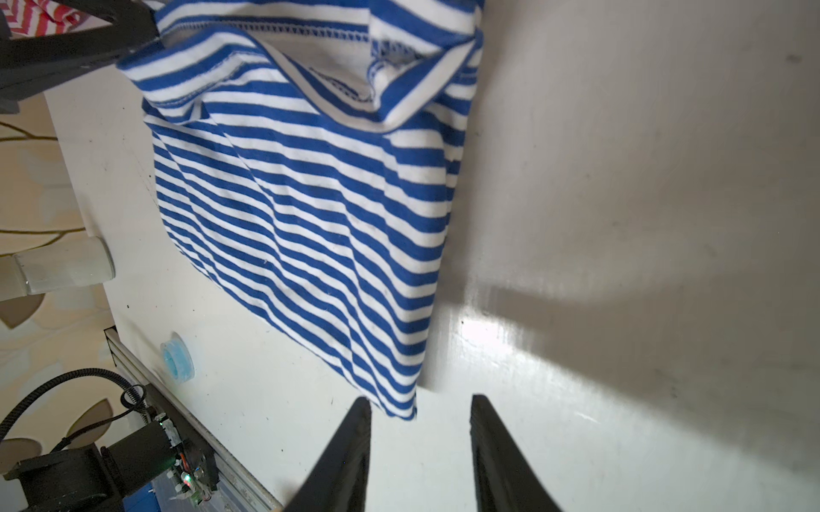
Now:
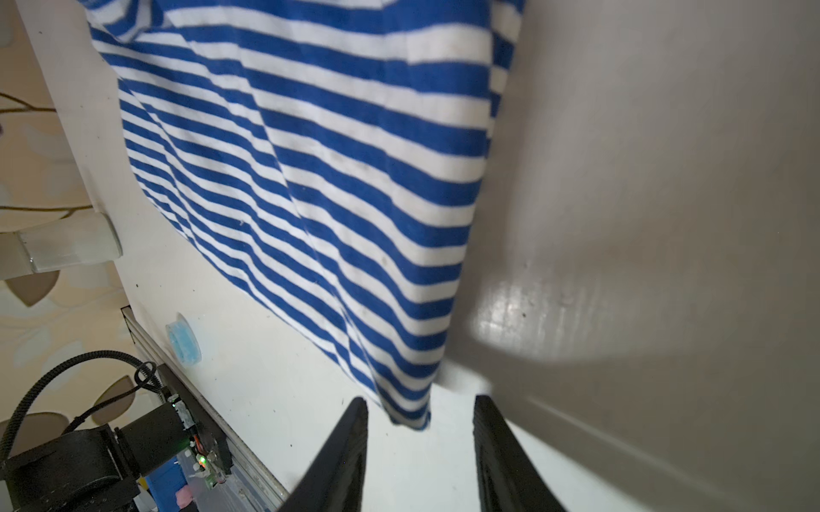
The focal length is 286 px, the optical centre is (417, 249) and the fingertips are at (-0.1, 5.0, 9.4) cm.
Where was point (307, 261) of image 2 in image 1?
[320, 294]
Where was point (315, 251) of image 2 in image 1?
[328, 286]
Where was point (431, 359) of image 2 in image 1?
[417, 361]
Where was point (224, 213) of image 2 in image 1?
[250, 253]
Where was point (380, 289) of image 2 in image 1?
[383, 312]
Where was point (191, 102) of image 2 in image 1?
[229, 168]
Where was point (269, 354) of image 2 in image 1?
[265, 365]
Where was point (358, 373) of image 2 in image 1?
[360, 380]
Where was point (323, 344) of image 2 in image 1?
[331, 360]
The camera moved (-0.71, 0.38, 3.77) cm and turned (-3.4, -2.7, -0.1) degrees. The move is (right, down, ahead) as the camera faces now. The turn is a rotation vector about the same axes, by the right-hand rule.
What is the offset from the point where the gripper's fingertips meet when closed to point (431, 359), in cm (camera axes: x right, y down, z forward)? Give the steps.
In image 1: (417, 361)
Lens distortion: small, but non-square pixels can throw off triangulation
Estimated depth ≈ 9.1 cm
Right of the camera ≈ 0.5 cm
Down from the camera ≈ 3.3 cm
From the fingertips = (right, down, depth) - fingertips = (0.5, 3.3, 9.1) - (-0.1, 5.0, 9.4) = (0.6, -1.7, -0.3) cm
Is that point where the fingertips would close? maybe
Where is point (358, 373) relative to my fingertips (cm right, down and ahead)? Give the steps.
In image 1: (360, 380)
Lens distortion: small, but non-square pixels can throw off triangulation
Estimated depth ≈ 11.9 cm
Right of the camera ≈ -2.4 cm
Down from the camera ≈ 4.8 cm
From the fingertips = (right, down, depth) - fingertips = (-2.4, 4.8, 11.9) - (-0.1, 5.0, 9.4) = (-2.3, -0.2, 2.5) cm
Is that point where the fingertips would close? no
